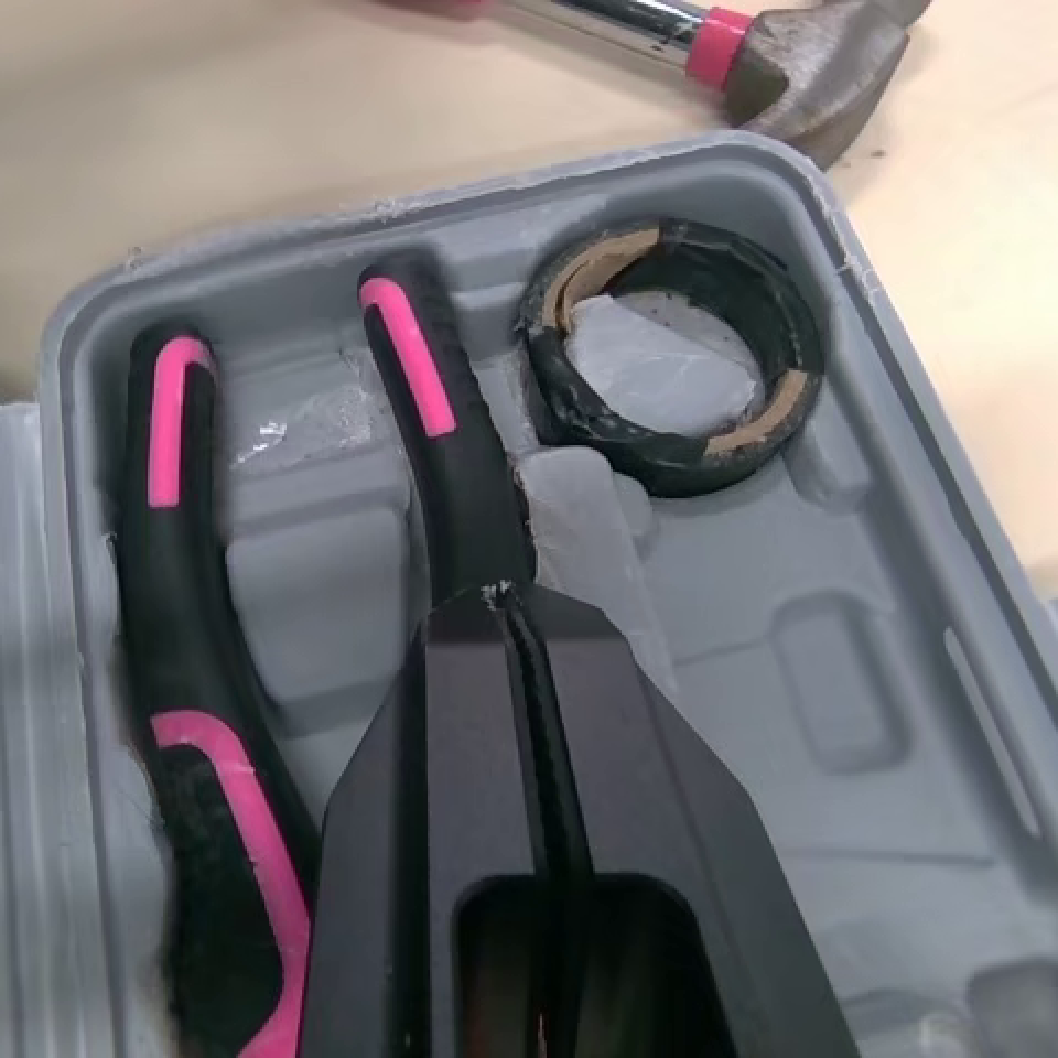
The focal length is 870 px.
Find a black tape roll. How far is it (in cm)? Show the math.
Position in the image: (726, 274)
Endpoints: (537, 381), (817, 334)
Size in pixels = √((817 − 537)² + (381 − 334)²) = 284 px
True size ≈ 4.3 cm
Distance from the camera = focal length × true size / size in pixels = 870 × 4.3 / 284 = 13.2 cm
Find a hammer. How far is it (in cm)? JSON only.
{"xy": [803, 76], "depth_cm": 14.7}
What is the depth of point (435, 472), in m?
0.115
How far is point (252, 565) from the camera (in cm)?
12.9
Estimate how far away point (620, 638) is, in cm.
7.9
